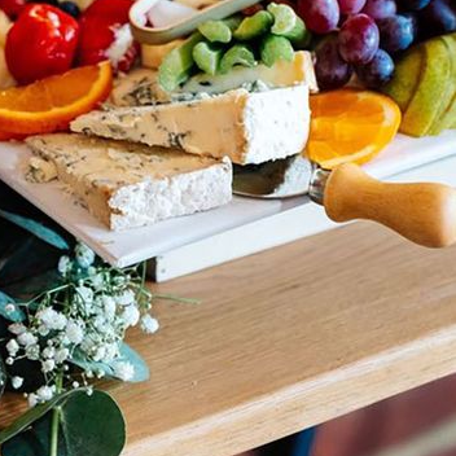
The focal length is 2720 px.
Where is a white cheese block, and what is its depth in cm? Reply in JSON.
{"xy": [215, 125], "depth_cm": 116.2}
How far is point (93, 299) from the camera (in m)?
1.154
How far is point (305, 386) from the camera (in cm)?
114.2
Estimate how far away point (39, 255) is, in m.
1.191
